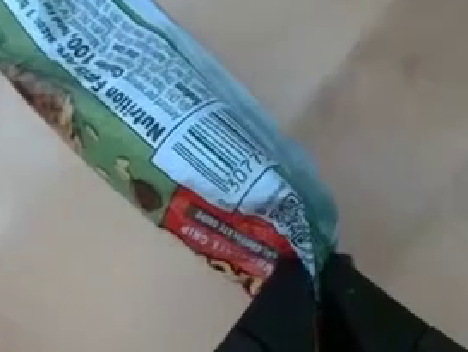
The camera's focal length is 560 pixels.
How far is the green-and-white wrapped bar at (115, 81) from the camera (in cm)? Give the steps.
Physical span ≈ 3.4 cm
Edges: (61, 136), (174, 24)
Span in pixels = √((174 − 61)² + (136 − 24)²) = 159 px
Distance from the camera = focal length × physical span / span in pixels = 560 × 3.4 / 159 = 12.0 cm
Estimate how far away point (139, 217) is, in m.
0.163
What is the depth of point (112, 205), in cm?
16.6
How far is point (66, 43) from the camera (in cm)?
11.0
